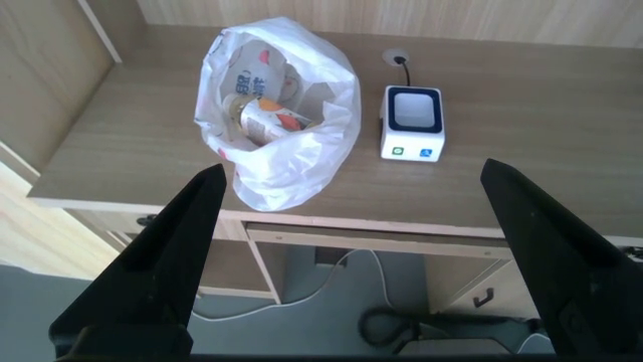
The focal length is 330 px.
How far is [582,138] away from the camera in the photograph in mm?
595

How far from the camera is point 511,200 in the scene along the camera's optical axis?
0.364ft

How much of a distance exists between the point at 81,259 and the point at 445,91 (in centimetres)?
100.6

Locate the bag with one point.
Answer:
(281, 111)

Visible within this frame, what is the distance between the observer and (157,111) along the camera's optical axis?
0.62 metres

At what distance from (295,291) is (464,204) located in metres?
0.76

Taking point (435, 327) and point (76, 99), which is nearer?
point (76, 99)

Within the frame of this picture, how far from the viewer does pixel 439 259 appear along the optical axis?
1032 millimetres

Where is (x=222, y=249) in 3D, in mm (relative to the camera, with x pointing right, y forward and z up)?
(-314, 1104, -198)

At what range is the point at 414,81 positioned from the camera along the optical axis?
672 millimetres

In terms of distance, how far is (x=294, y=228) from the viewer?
0.59 m

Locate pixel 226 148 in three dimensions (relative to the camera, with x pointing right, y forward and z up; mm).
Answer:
(-128, 469, 57)

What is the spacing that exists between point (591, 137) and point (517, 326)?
2.454 feet

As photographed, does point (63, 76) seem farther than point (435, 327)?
No

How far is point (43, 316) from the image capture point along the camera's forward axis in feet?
3.62

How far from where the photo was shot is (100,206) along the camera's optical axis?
1.708 ft

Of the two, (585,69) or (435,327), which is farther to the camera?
(435,327)

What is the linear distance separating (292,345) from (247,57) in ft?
2.79
